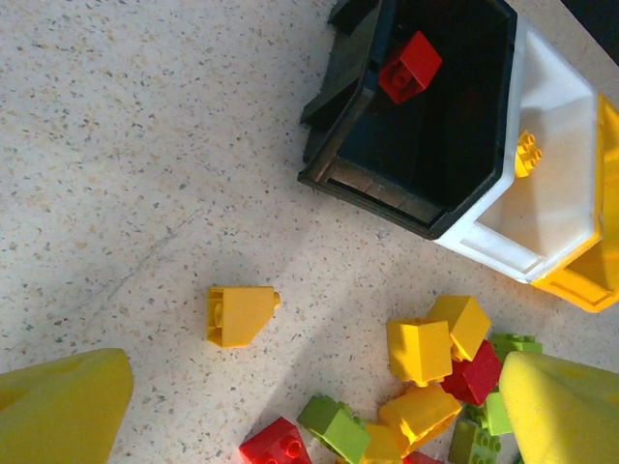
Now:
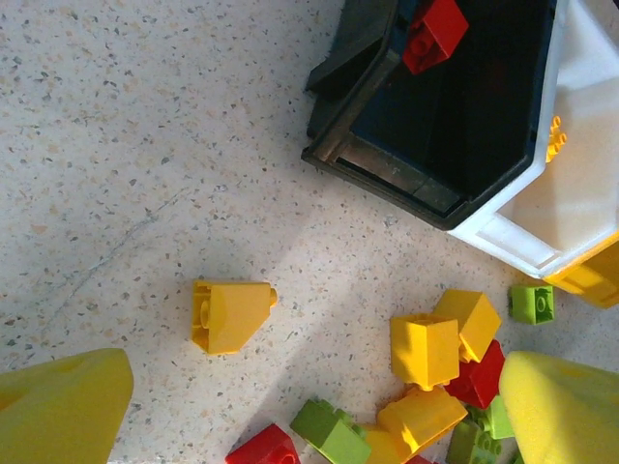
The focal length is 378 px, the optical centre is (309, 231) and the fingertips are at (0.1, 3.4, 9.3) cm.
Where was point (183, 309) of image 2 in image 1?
[199, 313]
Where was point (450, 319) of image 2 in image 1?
[440, 320]
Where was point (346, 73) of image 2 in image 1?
[335, 107]
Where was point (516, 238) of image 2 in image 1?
[500, 245]
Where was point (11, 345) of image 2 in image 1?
[59, 342]
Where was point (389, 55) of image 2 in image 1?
[364, 91]
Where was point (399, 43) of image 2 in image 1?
[372, 81]
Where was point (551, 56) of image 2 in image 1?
[514, 83]
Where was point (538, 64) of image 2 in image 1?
[502, 90]
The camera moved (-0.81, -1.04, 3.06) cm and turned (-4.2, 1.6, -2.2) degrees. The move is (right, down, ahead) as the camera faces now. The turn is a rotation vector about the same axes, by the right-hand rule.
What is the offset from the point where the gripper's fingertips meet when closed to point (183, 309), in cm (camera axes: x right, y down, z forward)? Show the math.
Match in image 1: (199, 313)
Lens distortion: small
Corrected for the turn = (199, 313) rotated by (4.2, -1.6, 2.2) degrees = (186, 281)
Shift in y = 281 - 309 = -28 px
Pixels from centre = 281 - 231 = 50 px
Depth = (focal length * move down - pixels from centre * move ahead) / shift = (378 * (-1.04) - 50 * 3.06) / (-28) = (-393.12 - 153) / (-28) = -546.12 / (-28) = 19.5 cm
Right of the camera = (x - centre x) * depth / focal length = (183 - 309) * 19.5 / 378 = -6.5 cm
Down from the camera = (y - centre y) * depth / focal length = (309 - 231) * 19.5 / 378 = 4.0 cm
From the fingertips = (right, down, depth) - fingertips = (-6.5, 4.0, 19.5) - (0.1, 3.4, 9.3) = (-6.6, 0.6, 10.2) cm
Between the fingers? no
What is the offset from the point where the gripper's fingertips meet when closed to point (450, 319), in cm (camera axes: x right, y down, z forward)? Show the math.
Match in image 1: (440, 320)
Lens distortion: small
Corrected for the turn = (440, 320) rotated by (4.2, -1.6, 2.2) degrees = (424, 295)
Shift in x = 424 - 450 = -26 px
Pixels from centre = 424 - 309 = 115 px
Depth = (focal length * move right - pixels from centre * move ahead) / shift = (378 * (-0.81) - 115 * 3.06) / (-26) = (-306.18 - 351.9) / (-26) = -658.08 / (-26) = 25.3 cm
Right of the camera = (x - centre x) * depth / focal length = (450 - 309) * 25.3 / 378 = 9.4 cm
Down from the camera = (y - centre y) * depth / focal length = (319 - 231) * 25.3 / 378 = 5.9 cm
From the fingertips = (right, down, depth) - fingertips = (9.4, 5.9, 25.3) - (0.1, 3.4, 9.3) = (9.3, 2.5, 16.0) cm
Between the fingers? no
